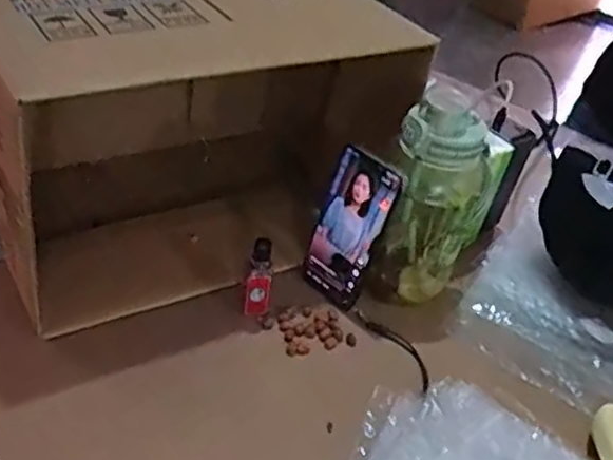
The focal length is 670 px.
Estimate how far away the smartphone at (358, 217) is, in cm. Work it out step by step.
Edge pixels: (377, 157), (321, 293)
Real size across the line of sight ≈ 14.5 cm
Size in the image = √((377 − 321)² + (293 − 157)²) = 147 px
Distance from the camera = focal length × real size / size in the image = 670 × 14.5 / 147 = 66.1 cm
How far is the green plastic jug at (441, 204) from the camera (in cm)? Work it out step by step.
Edge pixels: (473, 95), (389, 297)
Real size across the line of sight ≈ 21.1 cm
Size in the image = √((473 − 389)² + (297 − 95)²) = 219 px
Distance from the camera = focal length × real size / size in the image = 670 × 21.1 / 219 = 64.6 cm
